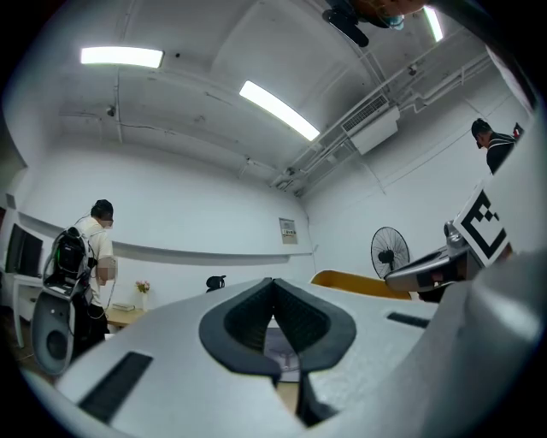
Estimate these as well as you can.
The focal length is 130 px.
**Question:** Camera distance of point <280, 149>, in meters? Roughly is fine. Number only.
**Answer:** 2.45

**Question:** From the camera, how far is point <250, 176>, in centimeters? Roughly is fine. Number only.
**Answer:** 275

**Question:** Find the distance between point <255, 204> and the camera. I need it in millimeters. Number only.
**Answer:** 2518

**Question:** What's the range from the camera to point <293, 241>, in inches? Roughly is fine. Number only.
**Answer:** 107

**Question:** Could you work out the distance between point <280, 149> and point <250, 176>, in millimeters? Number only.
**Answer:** 866

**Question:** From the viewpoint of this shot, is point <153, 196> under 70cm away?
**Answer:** Nope.

